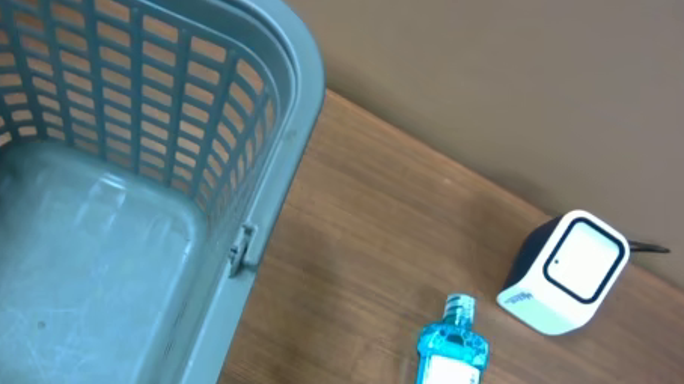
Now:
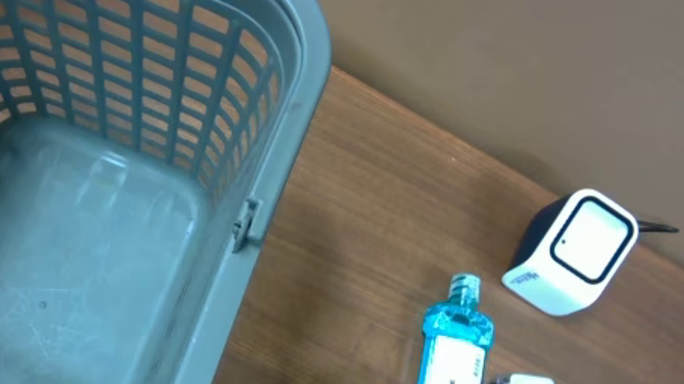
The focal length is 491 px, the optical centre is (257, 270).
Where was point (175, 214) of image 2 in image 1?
[173, 235]
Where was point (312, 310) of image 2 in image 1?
[309, 330]
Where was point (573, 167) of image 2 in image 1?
[565, 185]
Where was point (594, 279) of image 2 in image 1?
[587, 299]
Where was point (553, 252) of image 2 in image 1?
[546, 272]
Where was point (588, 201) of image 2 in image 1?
[579, 221]
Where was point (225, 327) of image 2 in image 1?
[221, 350]
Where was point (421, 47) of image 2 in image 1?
[414, 72]
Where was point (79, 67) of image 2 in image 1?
[79, 92]
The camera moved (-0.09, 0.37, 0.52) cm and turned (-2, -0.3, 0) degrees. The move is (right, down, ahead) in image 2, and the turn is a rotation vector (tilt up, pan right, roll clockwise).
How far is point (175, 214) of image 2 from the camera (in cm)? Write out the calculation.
Match in image 1: (173, 235)
Lens distortion: small
Corrected for the turn = (173, 235) rotated by (2, 0.3, 0) degrees = (175, 218)
Parallax in y = 218 - 214 = 4 px, too small to triangulate
Depth by eye ≈ 50.0 cm
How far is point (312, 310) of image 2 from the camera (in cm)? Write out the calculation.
Match in image 1: (309, 330)
Lens distortion: small
Corrected for the turn = (309, 330) rotated by (2, 0.3, 0) degrees = (311, 313)
Parallax in y = 313 - 310 = 3 px, too small to triangulate
Depth by eye ≈ 53.4 cm
